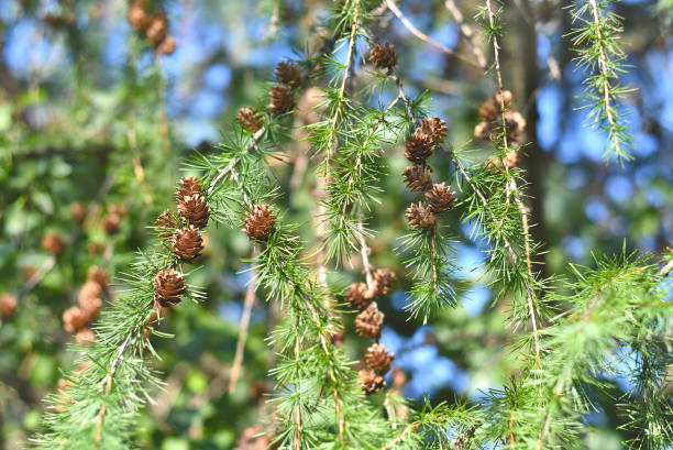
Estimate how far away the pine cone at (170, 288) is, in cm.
121.3
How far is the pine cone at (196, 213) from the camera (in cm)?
122.2
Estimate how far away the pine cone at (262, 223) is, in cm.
122.8
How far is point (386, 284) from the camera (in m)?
1.311
